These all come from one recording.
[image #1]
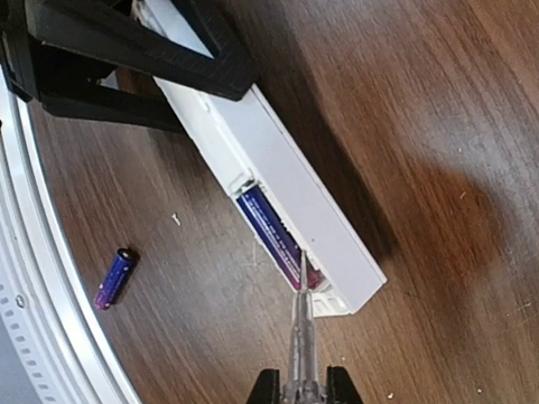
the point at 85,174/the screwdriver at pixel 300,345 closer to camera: screwdriver at pixel 300,345
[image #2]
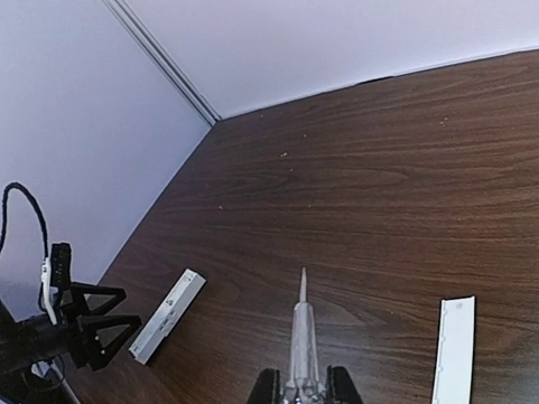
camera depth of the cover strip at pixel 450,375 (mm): 249
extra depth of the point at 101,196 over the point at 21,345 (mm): 457
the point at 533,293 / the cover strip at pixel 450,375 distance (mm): 93
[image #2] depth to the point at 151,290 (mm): 603
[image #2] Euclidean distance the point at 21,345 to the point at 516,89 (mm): 684
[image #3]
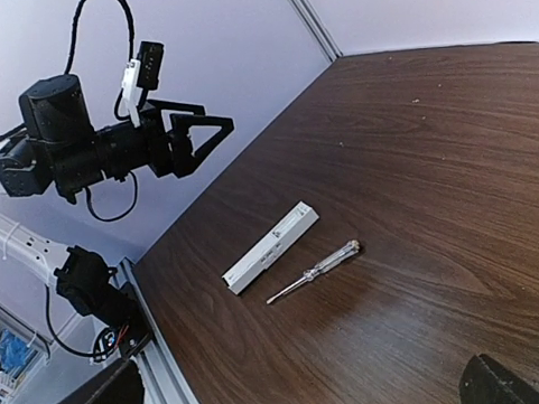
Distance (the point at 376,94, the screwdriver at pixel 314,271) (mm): 373
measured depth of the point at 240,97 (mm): 851
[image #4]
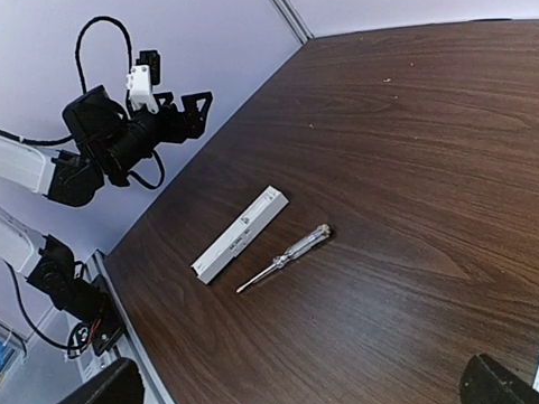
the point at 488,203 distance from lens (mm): 313
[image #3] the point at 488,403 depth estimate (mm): 75
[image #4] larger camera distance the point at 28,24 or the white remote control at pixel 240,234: point at 28,24
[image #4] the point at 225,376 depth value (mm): 364
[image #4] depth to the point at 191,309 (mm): 467
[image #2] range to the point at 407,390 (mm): 265
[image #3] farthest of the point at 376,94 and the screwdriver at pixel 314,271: point at 376,94
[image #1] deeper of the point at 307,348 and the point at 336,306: point at 336,306
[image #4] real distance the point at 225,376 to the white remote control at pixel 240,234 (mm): 178
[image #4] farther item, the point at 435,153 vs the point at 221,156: point at 221,156
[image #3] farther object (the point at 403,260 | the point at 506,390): point at 403,260
